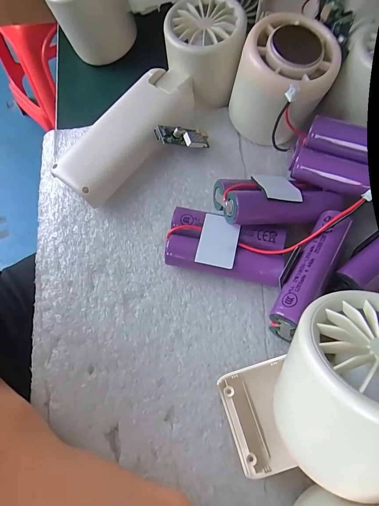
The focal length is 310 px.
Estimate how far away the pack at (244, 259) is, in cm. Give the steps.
Edges: (167, 238), (285, 262)
True size ~ 6.8 cm
Size in the image = sqrt((285 - 167)**2 + (262 - 238)**2) = 120 px
Depth = focal length * true size / size in the image = 310 * 6.8 / 120 = 17.6 cm
